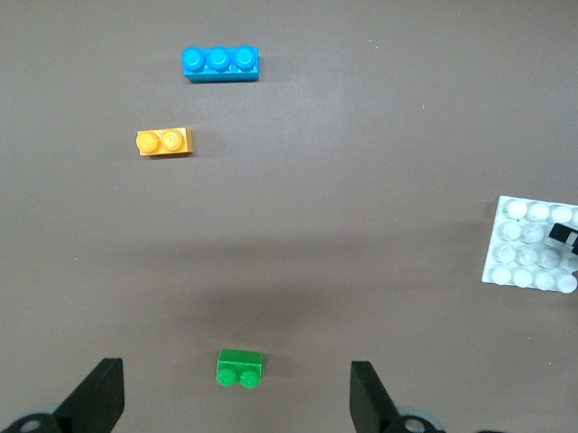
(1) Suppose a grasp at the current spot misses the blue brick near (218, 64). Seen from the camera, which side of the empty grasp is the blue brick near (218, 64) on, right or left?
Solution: Left.
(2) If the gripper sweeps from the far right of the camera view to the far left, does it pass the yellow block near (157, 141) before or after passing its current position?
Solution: After.
